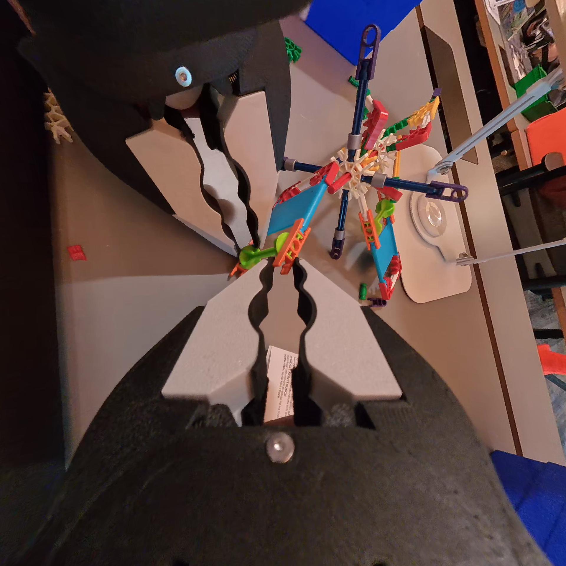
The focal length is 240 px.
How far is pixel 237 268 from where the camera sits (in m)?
0.185

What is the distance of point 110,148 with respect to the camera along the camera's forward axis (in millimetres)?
99

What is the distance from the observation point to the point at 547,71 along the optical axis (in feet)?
4.601

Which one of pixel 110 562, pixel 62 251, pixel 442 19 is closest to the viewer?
pixel 110 562

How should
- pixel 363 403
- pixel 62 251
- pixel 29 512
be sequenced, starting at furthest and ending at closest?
1. pixel 62 251
2. pixel 29 512
3. pixel 363 403

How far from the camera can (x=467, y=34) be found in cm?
151.3

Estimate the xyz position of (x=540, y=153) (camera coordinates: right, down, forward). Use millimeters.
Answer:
(1293, -648, 1191)

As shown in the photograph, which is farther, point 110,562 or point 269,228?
point 269,228

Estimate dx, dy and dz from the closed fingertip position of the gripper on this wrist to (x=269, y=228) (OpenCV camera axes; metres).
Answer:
(-0.011, -0.027, 0.031)

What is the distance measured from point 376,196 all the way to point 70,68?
28.6 cm

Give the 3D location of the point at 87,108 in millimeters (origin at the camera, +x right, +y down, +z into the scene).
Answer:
(-72, -65, 88)

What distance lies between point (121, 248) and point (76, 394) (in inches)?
3.51

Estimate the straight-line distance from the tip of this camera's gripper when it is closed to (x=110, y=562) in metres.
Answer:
0.132

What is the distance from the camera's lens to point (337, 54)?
29.6 cm

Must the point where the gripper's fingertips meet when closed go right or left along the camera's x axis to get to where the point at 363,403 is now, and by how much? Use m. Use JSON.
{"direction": "right", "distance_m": 0.021}

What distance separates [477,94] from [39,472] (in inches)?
86.02

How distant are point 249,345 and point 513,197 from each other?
1.484 metres

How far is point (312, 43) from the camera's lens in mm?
276

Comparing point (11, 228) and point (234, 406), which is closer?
point (234, 406)

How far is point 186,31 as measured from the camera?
6.5 centimetres

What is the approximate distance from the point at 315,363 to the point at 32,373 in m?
0.142

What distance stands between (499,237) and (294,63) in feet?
1.525

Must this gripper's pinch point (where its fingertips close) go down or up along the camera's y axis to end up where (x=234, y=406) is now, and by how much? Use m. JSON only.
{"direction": "down", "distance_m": 0.052}

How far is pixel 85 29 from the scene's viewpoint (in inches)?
2.72

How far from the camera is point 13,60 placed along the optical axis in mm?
130

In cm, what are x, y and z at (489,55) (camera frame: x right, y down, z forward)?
(110.5, -121.7, 127.3)
